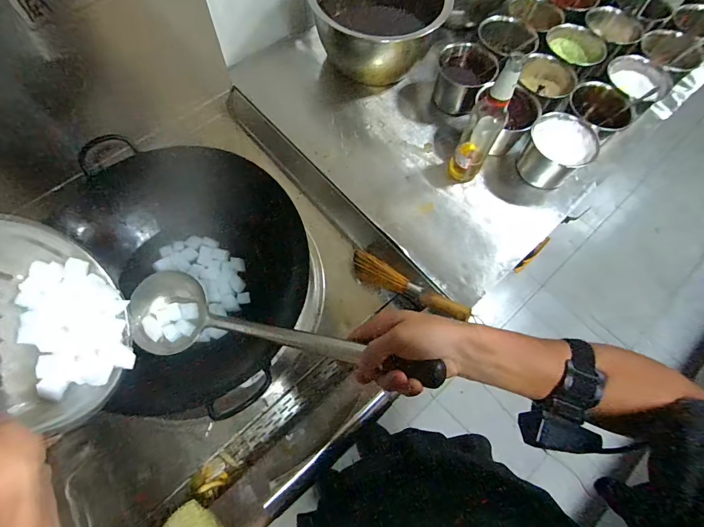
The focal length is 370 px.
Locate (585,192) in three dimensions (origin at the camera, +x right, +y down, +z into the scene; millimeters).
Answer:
(470, -143, 746)

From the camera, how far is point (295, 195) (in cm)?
80.8

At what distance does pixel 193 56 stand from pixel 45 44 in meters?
0.233

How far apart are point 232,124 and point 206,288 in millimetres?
404

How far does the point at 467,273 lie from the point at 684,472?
1.372 ft

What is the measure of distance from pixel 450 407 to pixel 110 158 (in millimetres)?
1174

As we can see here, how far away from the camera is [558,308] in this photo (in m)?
1.362

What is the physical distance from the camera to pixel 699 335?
55.40 inches

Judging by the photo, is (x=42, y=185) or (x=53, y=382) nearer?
(x=53, y=382)

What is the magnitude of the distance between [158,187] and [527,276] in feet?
4.137

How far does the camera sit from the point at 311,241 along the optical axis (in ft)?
2.462

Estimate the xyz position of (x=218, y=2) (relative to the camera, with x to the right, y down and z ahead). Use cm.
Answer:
(-29.9, -58.4, 82.7)

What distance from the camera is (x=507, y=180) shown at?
2.602 ft

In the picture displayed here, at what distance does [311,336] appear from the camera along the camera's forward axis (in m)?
0.424

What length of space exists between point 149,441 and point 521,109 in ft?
3.090

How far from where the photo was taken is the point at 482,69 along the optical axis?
810 mm

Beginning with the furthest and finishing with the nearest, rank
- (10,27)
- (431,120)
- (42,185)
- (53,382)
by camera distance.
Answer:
(431,120)
(42,185)
(10,27)
(53,382)

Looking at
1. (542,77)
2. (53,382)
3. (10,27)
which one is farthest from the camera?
(542,77)

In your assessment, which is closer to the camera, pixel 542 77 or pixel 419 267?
pixel 419 267

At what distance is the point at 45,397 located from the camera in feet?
1.440

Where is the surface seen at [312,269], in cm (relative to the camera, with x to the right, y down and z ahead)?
(-7.7, 1.2, 71.6)

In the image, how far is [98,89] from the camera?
60.9cm

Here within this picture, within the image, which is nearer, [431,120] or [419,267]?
[419,267]
